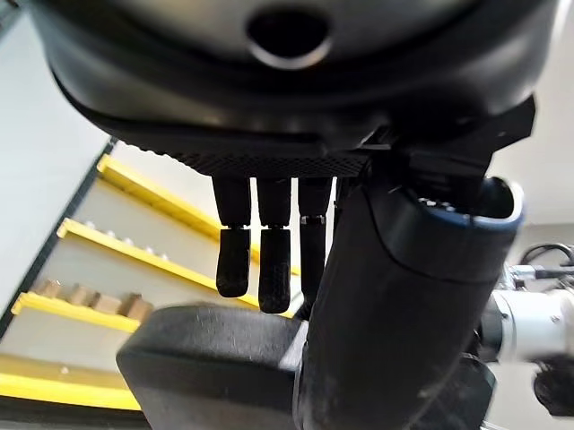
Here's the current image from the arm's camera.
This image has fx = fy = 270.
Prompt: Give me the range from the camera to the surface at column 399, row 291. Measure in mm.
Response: Along the camera's viewing axis, the surface at column 399, row 291 is 70mm out.

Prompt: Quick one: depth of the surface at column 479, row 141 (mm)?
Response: The distance between the camera and the surface at column 479, row 141 comes out to 59mm.

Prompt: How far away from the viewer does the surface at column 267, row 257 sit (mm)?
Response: The surface at column 267, row 257 has a depth from the camera of 162mm.

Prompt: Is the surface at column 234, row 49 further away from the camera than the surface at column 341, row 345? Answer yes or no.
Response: no

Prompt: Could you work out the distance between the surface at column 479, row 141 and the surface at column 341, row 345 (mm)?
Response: The surface at column 479, row 141 and the surface at column 341, row 345 are 65mm apart.

